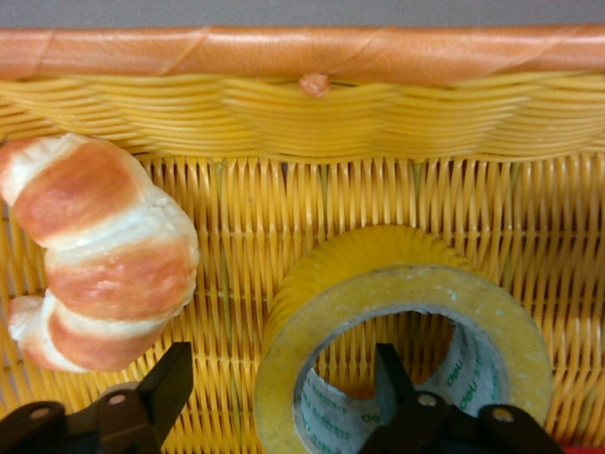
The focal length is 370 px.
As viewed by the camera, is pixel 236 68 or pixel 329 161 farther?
pixel 329 161

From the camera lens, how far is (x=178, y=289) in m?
0.139

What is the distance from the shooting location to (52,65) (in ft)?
0.328

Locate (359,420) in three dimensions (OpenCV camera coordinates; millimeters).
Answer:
(27, 93, 179)

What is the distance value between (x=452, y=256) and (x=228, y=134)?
3.88 inches

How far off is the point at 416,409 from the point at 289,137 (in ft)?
0.331

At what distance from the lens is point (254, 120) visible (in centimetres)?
12.8

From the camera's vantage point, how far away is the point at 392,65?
10.0 cm

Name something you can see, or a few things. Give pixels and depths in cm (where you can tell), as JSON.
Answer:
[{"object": "croissant", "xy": [99, 252], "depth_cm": 12.3}, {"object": "tape", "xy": [406, 312]}]

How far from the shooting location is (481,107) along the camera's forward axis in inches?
4.57

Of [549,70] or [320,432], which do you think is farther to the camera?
[320,432]

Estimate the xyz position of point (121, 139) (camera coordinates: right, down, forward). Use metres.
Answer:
(-0.071, -0.035, 0.140)

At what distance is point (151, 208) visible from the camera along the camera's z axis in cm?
13.3

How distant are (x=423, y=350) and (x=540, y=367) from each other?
6.1 centimetres

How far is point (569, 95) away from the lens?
4.33 inches

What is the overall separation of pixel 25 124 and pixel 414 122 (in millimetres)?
136

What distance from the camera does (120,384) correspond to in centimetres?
18.9

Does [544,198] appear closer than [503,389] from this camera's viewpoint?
No
